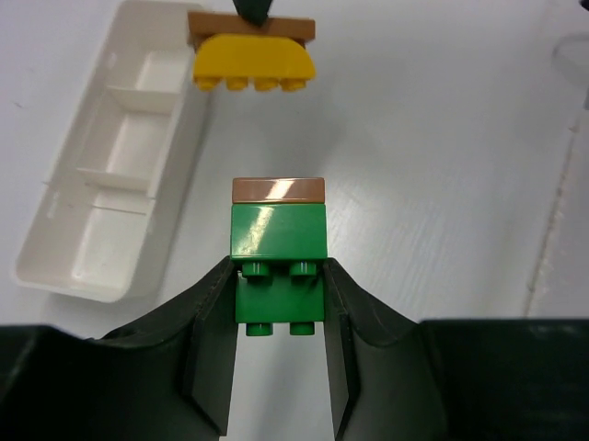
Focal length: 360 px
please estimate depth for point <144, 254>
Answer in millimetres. 275 millimetres
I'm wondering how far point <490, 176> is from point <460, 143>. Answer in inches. 1.6 inches
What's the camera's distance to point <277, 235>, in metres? 0.118 metres
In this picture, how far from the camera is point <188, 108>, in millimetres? 315 millimetres
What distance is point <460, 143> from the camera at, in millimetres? 337 millimetres
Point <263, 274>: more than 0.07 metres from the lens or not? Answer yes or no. yes
